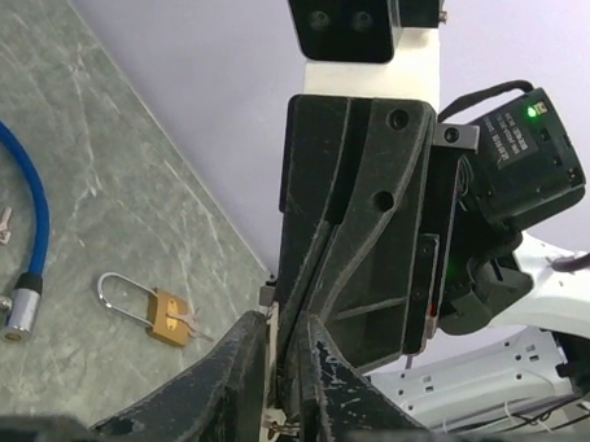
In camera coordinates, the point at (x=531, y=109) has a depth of 28.7 centimetres.
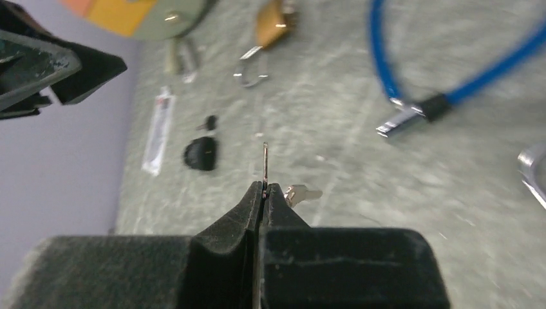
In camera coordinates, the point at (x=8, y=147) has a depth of 59.8 centimetres.
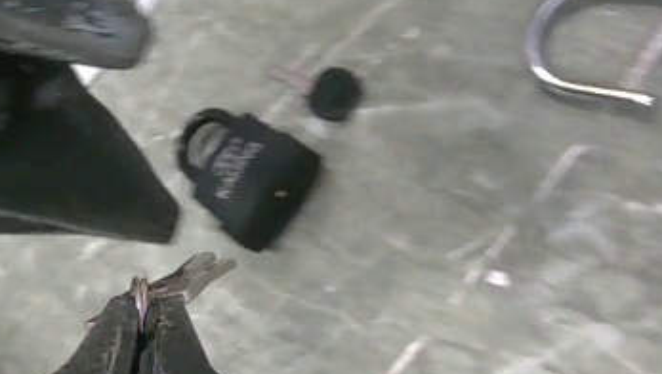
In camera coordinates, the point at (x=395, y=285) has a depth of 37.4 centimetres.
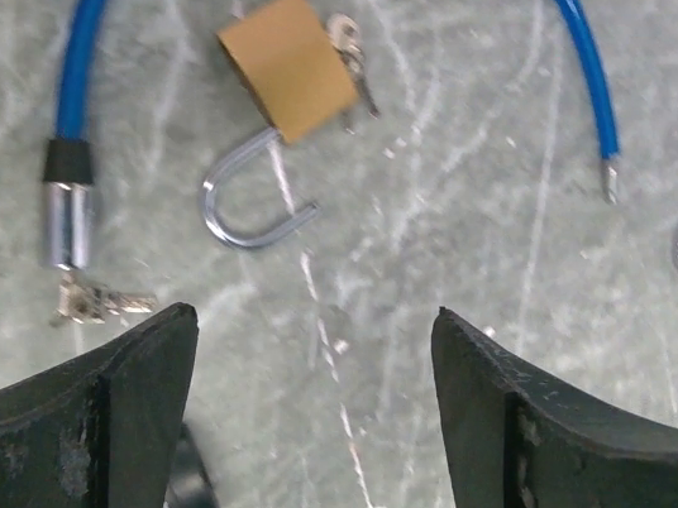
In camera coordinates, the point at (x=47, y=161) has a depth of 24.6 centimetres.
